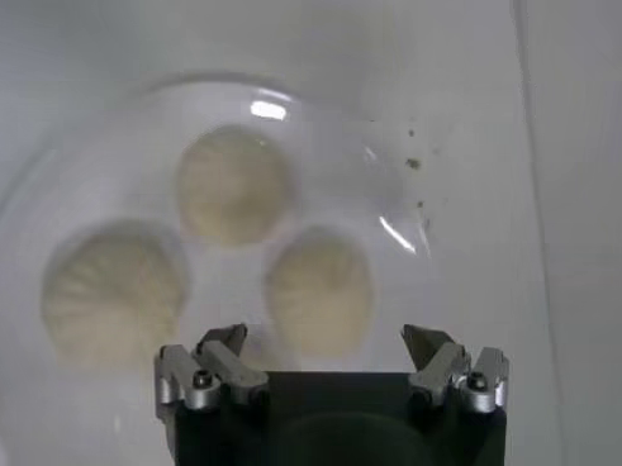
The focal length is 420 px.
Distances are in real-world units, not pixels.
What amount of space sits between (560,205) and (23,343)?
455mm

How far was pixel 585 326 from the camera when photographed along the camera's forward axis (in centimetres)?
38.0

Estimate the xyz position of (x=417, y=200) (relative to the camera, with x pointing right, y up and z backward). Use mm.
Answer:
(96, 29, -375)

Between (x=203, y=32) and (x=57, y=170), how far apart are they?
0.512ft

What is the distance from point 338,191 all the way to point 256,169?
0.068 metres

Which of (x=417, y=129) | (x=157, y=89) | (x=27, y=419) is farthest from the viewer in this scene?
(x=417, y=129)

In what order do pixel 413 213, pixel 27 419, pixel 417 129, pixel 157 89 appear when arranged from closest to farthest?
pixel 27 419, pixel 157 89, pixel 413 213, pixel 417 129

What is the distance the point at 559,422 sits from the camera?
1.305 ft

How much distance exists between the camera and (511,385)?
385mm

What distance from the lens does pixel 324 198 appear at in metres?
0.333

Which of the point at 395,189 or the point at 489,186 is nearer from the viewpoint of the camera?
the point at 395,189

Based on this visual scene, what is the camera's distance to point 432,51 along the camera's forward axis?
40.5cm

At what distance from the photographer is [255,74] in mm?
336

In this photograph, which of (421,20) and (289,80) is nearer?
(289,80)

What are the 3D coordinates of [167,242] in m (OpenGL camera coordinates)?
(-0.101, -0.007, -0.290)

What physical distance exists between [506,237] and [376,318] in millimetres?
166

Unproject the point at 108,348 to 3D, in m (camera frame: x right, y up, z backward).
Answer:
(-0.132, -0.076, -0.267)

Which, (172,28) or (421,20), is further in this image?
(421,20)

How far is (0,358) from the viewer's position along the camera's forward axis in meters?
0.237

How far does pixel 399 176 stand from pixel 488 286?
0.135 meters

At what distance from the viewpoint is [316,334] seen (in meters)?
0.320

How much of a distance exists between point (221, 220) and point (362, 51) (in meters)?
0.206

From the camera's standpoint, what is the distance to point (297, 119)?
0.318 metres
